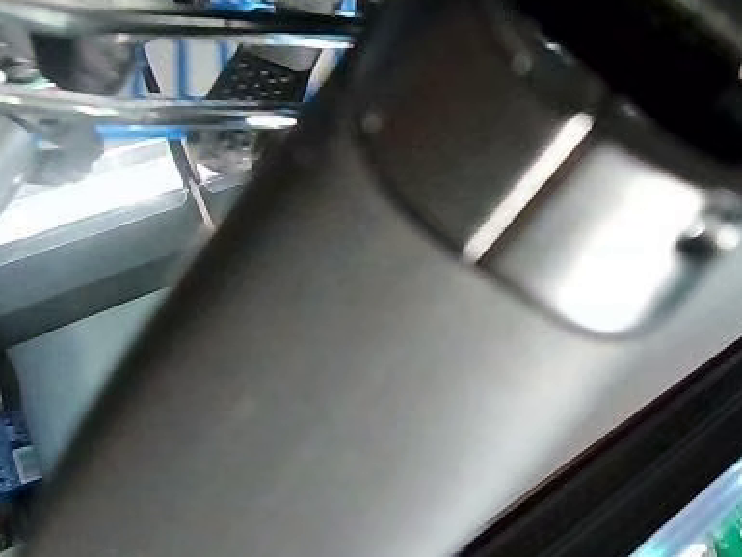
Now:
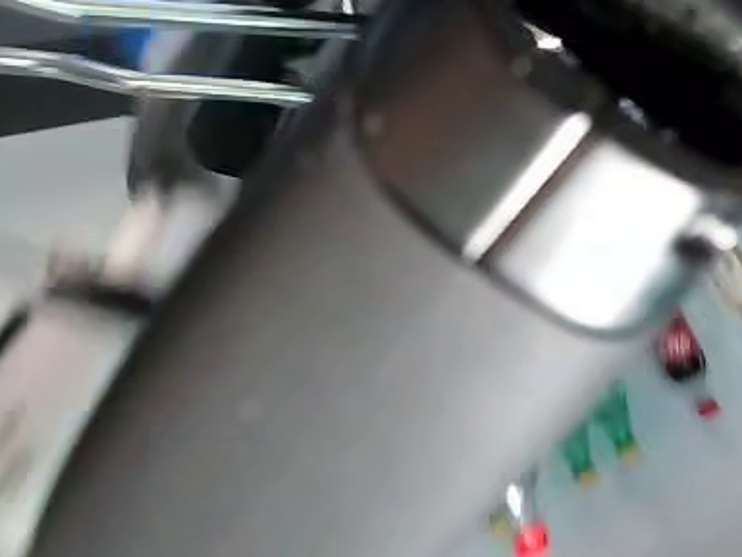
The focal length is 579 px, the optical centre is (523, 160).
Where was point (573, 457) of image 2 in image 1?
hidden
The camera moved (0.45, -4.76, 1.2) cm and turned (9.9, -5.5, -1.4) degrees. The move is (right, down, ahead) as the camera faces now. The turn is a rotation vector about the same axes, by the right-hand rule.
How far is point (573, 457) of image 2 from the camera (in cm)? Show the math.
In image 1: hidden, so can't triangulate
Depth ≈ 70.3 cm
